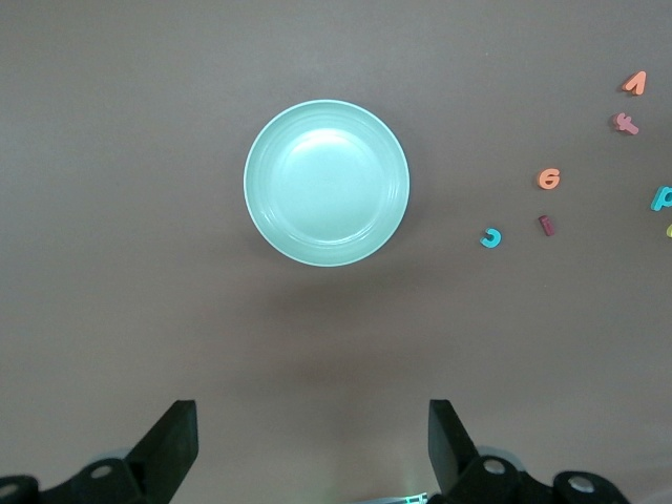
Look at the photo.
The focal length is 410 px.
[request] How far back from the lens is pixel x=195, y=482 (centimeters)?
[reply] 64
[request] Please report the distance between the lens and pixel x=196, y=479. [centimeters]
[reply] 63
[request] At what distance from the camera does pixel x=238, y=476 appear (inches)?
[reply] 25
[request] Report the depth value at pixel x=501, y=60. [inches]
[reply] 19
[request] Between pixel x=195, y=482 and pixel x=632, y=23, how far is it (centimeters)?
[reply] 86
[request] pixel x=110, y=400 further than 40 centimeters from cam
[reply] Yes
